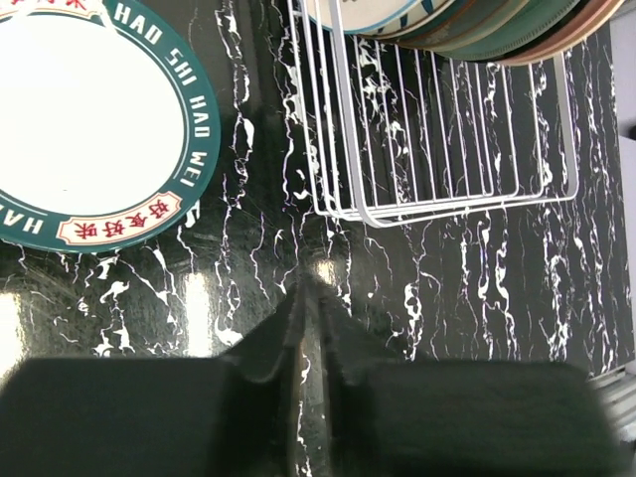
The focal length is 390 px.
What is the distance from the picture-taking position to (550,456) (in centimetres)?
3.0

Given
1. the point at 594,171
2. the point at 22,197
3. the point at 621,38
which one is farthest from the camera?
the point at 621,38

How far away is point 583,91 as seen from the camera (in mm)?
684

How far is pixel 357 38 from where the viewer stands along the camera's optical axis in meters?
0.431

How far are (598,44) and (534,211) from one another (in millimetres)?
400

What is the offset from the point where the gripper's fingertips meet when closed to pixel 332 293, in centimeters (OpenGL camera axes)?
(1.5, -3.3, -24.9)

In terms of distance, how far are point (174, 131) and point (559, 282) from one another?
60.6 centimetres

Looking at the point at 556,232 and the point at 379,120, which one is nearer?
the point at 379,120

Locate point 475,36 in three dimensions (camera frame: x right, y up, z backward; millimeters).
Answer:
(146, 193, -359)

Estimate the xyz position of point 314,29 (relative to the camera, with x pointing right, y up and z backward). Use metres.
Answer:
(-0.005, 0.222, -0.402)

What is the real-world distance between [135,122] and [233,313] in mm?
177

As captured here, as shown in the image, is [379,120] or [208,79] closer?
[208,79]

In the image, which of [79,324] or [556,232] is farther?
[556,232]

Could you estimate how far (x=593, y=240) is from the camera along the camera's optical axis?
0.676 m

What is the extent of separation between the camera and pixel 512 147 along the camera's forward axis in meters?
0.566

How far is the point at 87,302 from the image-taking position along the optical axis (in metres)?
0.289

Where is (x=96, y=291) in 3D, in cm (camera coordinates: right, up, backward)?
(-16.9, -3.8, -29.2)

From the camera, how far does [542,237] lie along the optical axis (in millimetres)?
595

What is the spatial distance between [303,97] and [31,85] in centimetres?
22.6

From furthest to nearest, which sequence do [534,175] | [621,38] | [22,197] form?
1. [621,38]
2. [534,175]
3. [22,197]

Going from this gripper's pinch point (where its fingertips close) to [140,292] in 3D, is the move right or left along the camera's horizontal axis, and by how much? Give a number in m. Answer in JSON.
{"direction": "left", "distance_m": 0.141}

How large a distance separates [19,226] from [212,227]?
135 millimetres

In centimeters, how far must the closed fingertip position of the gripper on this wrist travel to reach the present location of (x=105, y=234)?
20.5

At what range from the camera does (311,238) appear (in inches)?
15.32

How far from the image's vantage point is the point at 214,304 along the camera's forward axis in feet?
1.108

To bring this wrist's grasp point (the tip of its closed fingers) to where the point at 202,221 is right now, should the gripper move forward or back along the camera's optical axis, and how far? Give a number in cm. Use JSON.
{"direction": "forward", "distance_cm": 18.6}

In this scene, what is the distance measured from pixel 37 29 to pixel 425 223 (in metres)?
0.405
